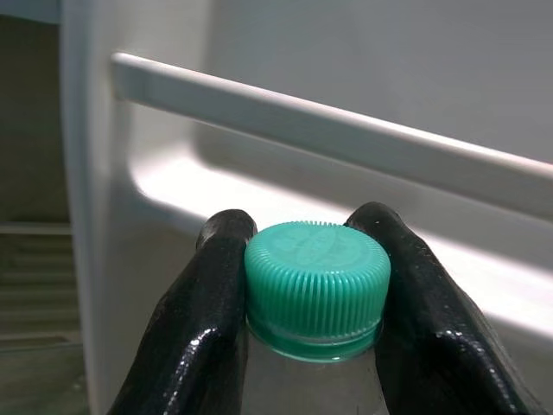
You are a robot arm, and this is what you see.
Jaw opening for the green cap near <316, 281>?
Best guess: 2.7 centimeters.

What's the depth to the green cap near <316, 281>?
6.1 centimeters.

